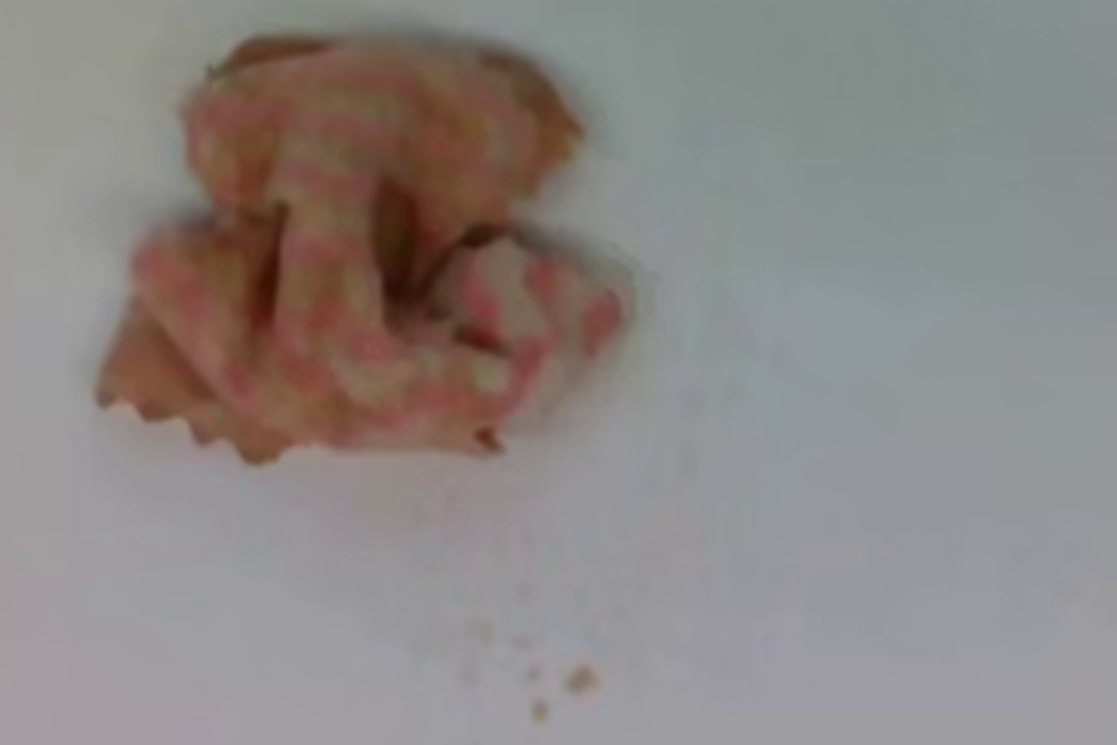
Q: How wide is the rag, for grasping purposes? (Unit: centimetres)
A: A gripper closing on the rag needs an opening of about 8.5 centimetres.
